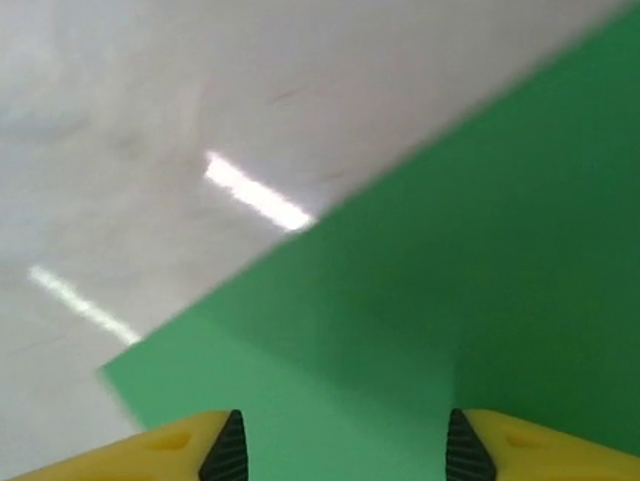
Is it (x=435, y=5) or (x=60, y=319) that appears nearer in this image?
(x=435, y=5)

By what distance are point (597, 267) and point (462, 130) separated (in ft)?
0.09

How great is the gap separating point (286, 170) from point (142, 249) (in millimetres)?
37

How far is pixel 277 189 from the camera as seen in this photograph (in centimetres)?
9.9

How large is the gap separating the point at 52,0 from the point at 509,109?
0.08 metres

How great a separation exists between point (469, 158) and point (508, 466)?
0.136ft

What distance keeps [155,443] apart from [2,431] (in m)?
0.10

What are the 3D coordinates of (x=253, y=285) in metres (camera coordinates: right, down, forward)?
(-0.012, 0.008, 0.107)

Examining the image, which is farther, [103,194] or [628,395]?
[103,194]

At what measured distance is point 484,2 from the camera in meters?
0.08

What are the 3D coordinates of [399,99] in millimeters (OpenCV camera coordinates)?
(12, -21, 85)

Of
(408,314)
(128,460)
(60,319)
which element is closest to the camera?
(128,460)

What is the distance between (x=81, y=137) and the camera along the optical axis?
4.39 inches

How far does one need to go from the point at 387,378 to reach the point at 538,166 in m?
0.04

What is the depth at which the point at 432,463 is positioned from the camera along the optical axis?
0.10 m

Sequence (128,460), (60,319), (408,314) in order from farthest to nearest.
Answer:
(60,319)
(408,314)
(128,460)

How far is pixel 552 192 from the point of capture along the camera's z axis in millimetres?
81

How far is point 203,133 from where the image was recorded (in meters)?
0.10

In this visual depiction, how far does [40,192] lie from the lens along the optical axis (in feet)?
0.40

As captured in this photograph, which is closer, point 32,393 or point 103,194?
point 103,194

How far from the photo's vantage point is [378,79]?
3.37 inches

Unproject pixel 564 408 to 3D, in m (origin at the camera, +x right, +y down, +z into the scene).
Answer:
(0.039, 0.026, 0.091)

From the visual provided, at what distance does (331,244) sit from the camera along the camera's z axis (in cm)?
9.8
